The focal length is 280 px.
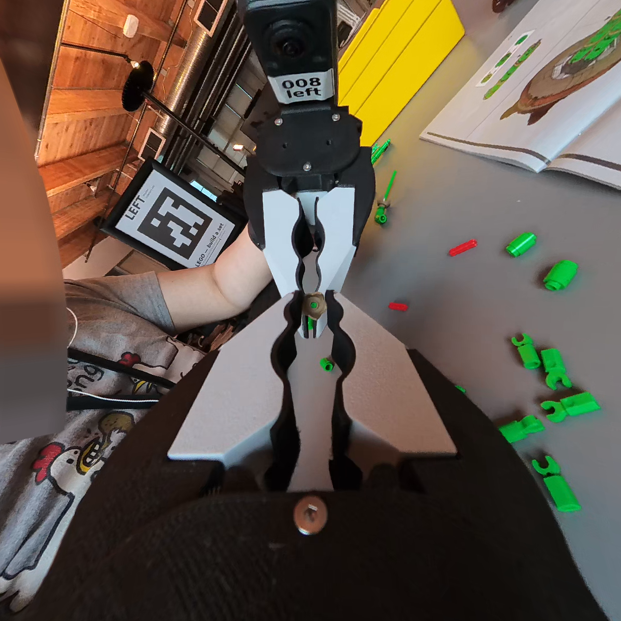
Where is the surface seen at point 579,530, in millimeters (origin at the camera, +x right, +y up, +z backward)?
(76, -62, -77)

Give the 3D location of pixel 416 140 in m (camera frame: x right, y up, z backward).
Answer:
(0.118, 0.188, -0.318)

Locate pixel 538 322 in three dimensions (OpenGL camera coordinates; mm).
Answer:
(94, -5, -116)

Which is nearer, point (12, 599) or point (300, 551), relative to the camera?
point (300, 551)

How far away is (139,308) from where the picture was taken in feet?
1.459

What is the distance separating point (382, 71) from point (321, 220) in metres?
0.340

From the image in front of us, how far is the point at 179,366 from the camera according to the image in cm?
39.3

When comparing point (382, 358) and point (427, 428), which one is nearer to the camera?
point (427, 428)

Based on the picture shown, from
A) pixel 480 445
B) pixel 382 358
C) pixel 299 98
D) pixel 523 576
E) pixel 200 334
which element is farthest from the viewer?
pixel 200 334

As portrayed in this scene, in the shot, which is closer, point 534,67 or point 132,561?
point 132,561

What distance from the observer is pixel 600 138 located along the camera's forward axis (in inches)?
5.04

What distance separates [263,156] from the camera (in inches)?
7.82

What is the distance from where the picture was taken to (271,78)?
0.173 m

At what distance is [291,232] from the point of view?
189mm

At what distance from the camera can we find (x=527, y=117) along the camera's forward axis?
0.183 metres

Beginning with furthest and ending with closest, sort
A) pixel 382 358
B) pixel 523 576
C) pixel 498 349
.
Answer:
1. pixel 498 349
2. pixel 382 358
3. pixel 523 576

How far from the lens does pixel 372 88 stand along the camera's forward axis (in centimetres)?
40.0

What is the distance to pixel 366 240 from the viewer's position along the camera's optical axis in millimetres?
291

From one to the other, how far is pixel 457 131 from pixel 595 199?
0.560ft

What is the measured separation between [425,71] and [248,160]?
35.3 centimetres

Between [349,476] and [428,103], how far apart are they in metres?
0.411

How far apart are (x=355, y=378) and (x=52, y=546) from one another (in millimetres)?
307

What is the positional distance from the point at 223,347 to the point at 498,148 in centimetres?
21.8
